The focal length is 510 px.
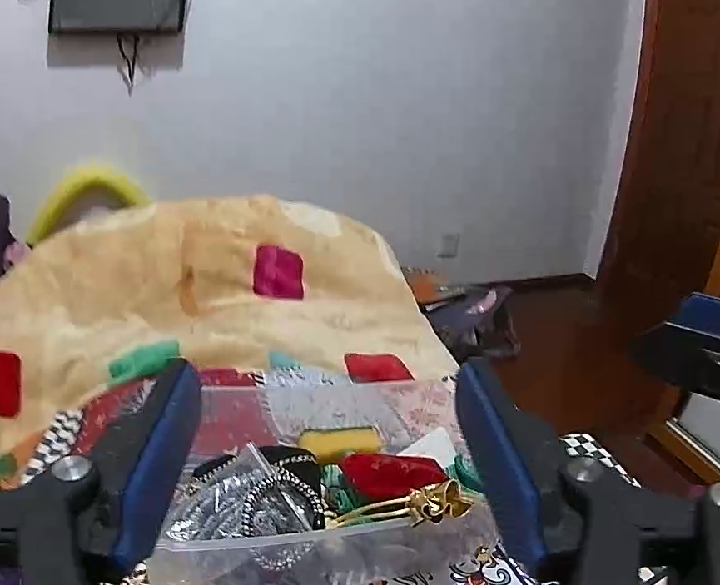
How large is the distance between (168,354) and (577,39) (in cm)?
200.5

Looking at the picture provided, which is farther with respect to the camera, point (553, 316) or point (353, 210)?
point (553, 316)

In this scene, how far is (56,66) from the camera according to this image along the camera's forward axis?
3.865ft

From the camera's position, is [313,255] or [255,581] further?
[313,255]

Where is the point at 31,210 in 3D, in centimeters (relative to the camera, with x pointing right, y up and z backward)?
(-101.5, 23.3, -133.3)

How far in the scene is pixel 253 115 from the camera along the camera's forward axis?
148.6 centimetres

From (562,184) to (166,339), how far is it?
1.93 m

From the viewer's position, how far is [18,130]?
1.21m

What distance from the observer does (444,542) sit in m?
0.32

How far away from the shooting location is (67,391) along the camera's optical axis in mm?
579

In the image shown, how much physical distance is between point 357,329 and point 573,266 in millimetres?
1910

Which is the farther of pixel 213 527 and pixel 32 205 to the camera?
pixel 32 205

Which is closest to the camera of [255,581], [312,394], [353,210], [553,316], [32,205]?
[255,581]

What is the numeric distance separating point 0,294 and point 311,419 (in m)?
0.53

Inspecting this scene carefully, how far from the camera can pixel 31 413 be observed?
0.55 m

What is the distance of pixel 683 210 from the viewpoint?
1.78 meters

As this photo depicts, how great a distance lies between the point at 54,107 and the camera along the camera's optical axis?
1.23 meters

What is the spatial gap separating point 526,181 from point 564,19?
0.70 metres

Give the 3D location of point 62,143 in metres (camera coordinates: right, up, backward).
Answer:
(-0.883, 0.426, -1.289)

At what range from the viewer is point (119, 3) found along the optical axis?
1114 mm

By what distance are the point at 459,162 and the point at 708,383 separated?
1.82 metres

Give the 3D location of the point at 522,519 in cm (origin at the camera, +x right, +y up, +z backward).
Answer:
(2.9, -4.0, -8.1)

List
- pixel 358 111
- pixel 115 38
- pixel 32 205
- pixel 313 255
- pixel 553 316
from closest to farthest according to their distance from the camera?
pixel 313 255 < pixel 115 38 < pixel 32 205 < pixel 358 111 < pixel 553 316
